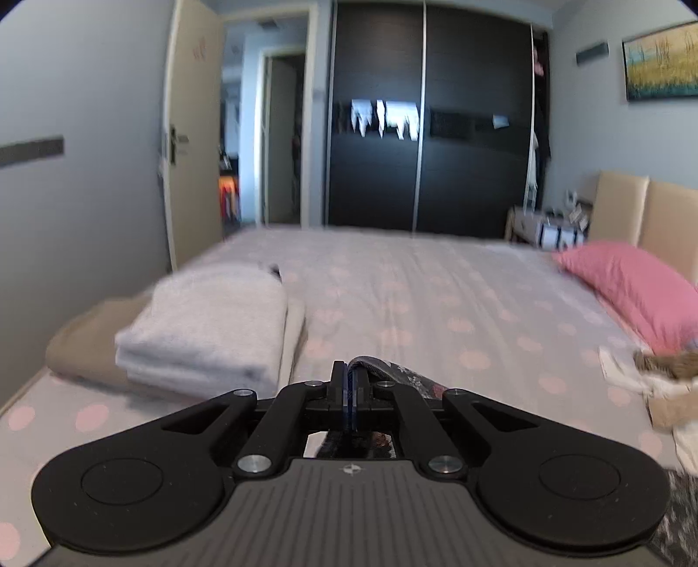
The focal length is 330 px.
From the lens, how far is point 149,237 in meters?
1.800

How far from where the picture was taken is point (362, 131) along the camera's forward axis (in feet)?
7.512

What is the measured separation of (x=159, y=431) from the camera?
0.214 feet

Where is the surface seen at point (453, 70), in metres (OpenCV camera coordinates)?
(0.794, -1.722, 2.006)

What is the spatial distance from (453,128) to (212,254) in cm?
198.6

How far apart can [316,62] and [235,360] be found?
8.058ft

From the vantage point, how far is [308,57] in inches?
79.25

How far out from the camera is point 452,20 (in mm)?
1828

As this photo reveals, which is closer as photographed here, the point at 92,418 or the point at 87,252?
the point at 92,418

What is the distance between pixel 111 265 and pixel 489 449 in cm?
198.5

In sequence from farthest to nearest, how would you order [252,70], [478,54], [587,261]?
[252,70] → [478,54] → [587,261]

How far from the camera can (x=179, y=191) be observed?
6.380 feet

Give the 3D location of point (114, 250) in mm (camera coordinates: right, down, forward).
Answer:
(-1337, -240, 1483)

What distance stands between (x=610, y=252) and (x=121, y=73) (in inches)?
96.90

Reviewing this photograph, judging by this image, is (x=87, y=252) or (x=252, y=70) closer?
(x=87, y=252)

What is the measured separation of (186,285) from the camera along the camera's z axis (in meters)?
0.558

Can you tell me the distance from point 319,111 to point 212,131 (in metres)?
0.882

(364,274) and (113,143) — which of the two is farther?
(113,143)

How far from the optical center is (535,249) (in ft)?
5.005

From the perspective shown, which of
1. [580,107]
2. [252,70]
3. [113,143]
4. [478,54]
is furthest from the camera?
[252,70]

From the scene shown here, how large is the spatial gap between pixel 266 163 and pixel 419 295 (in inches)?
129.61

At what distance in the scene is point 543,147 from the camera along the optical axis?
2.145 metres

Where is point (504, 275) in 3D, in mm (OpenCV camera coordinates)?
(579, -63, 1135)
